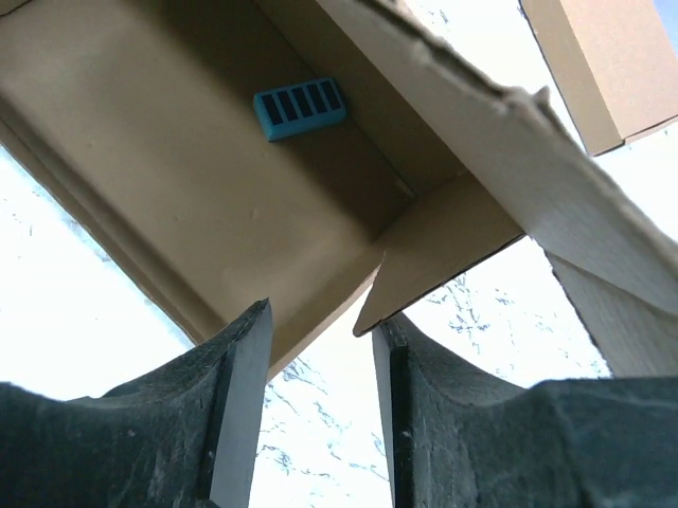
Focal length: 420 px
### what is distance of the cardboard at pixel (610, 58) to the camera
Estimated at 37.7 centimeters.

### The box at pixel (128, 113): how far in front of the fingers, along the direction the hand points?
It's 15.3 centimeters.

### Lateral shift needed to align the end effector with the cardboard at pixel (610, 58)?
Something like 25.8 centimeters right.

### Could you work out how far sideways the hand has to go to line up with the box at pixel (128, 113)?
12.3 centimeters left, more or less.

